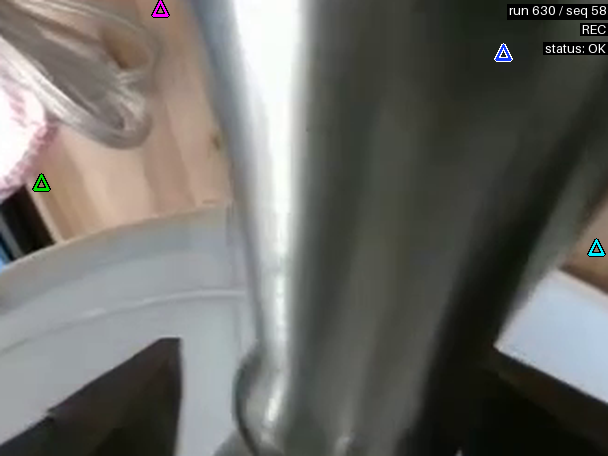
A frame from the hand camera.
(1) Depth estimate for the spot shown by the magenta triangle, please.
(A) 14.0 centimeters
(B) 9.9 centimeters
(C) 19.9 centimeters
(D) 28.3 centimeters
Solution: (C)
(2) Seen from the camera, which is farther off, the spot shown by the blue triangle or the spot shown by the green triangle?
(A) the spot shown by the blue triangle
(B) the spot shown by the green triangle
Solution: (B)
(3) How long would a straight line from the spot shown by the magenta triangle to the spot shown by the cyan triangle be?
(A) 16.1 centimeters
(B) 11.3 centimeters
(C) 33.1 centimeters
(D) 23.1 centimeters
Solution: (A)
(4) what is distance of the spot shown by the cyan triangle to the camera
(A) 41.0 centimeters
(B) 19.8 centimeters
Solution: (B)
